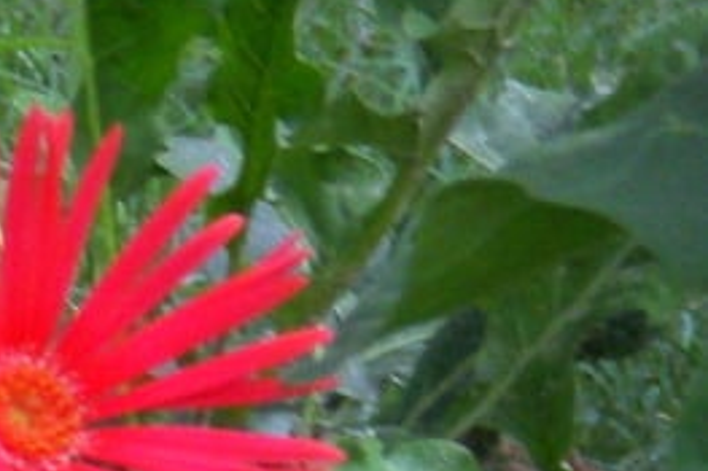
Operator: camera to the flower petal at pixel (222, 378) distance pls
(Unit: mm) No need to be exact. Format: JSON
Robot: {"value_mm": 639}
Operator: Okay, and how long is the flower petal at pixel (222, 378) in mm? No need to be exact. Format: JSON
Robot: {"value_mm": 43}
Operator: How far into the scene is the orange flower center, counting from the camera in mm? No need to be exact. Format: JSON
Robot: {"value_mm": 629}
